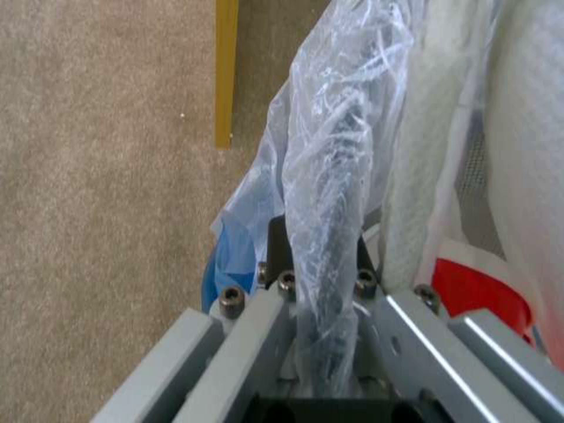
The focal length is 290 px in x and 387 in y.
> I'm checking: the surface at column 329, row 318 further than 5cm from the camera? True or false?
true
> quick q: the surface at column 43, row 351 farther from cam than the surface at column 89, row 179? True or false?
false
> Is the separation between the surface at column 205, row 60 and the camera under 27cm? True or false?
false
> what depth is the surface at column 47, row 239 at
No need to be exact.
The camera is separated from the surface at column 47, row 239 by 38cm.
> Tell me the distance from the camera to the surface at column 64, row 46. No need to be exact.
The camera is separated from the surface at column 64, row 46 by 48cm.
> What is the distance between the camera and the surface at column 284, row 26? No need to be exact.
The surface at column 284, row 26 is at a depth of 60cm.
